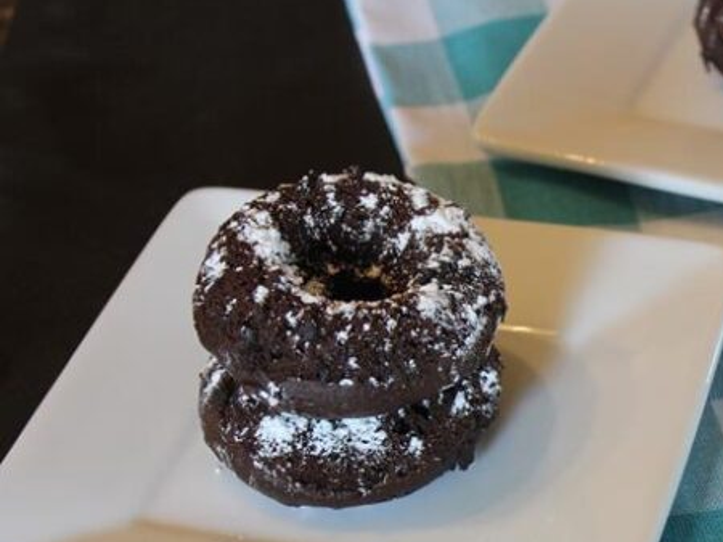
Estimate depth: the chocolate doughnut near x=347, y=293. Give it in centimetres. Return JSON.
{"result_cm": 55.8}
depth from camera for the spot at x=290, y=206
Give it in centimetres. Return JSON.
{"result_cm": 54.8}
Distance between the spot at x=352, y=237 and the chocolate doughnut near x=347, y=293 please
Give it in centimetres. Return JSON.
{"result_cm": 1.7}
